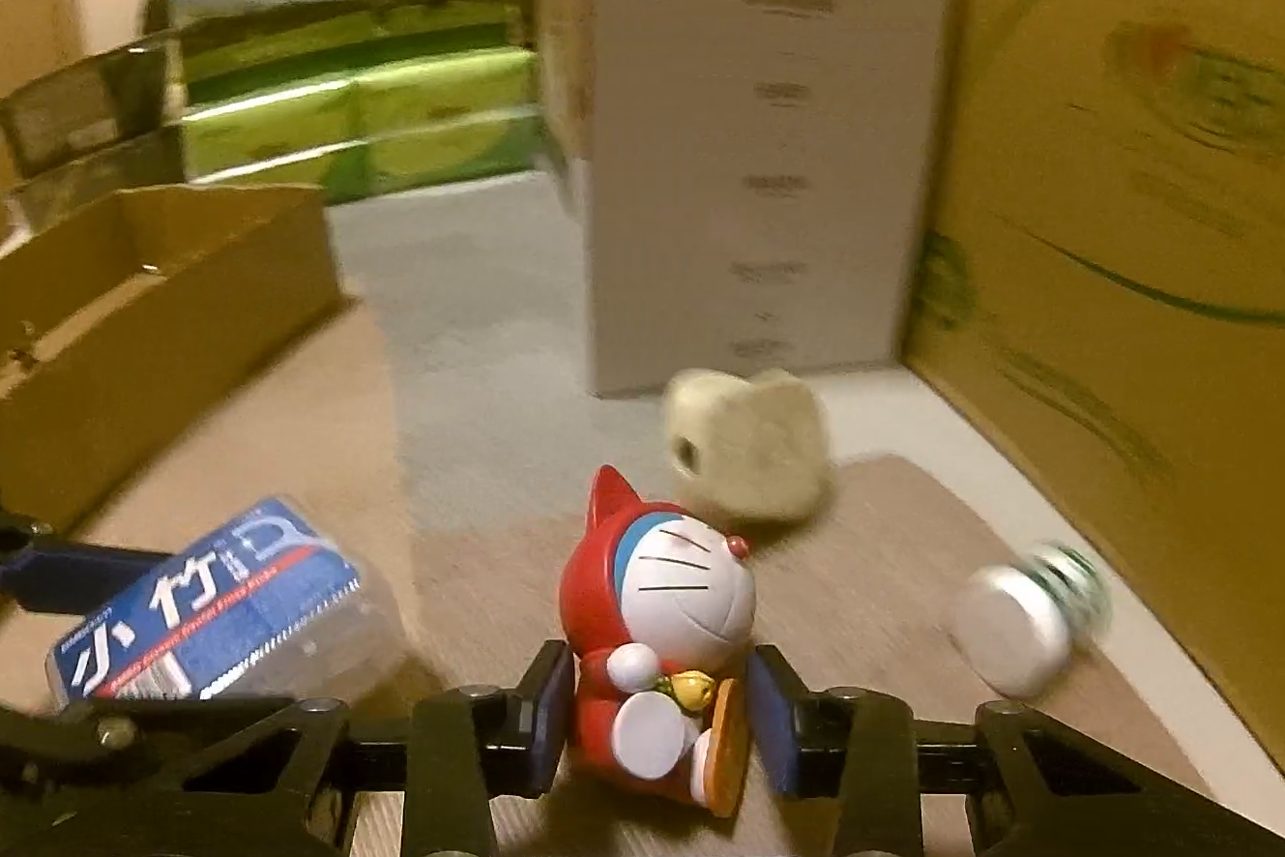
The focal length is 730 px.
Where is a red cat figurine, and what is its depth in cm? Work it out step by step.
Pixel: (654, 588)
Edges: (648, 791), (661, 503)
Span in pixels = sqrt((661 - 648)^2 + (791 - 503)^2) = 288 px
Physical span ≈ 5.4 cm
Depth = focal length * physical span / span in pixels = 730 * 5.4 / 288 = 13.7 cm
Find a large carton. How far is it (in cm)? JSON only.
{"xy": [84, 348], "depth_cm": 19.8}
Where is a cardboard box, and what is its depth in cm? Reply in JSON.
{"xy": [750, 82], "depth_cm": 20.7}
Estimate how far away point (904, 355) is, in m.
0.30
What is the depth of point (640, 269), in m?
0.24
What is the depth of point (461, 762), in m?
0.08
